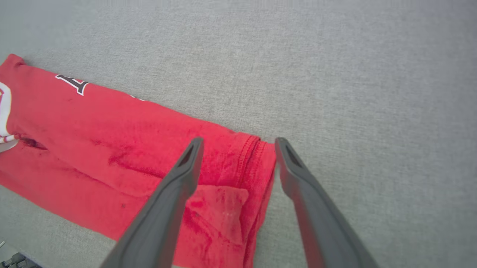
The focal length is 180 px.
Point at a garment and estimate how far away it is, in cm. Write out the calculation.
Location: (95, 142)
Edges: (103, 233), (147, 101)
Size in pixels = sqrt((147 - 103)**2 + (233 - 101)**2) = 139 px
Real size ~ 13.5 cm
Depth = focal length * real size / size in pixels = 180 * 13.5 / 139 = 17.5 cm
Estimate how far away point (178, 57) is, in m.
0.220
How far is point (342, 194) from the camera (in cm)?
14.6
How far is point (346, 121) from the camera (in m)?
0.165
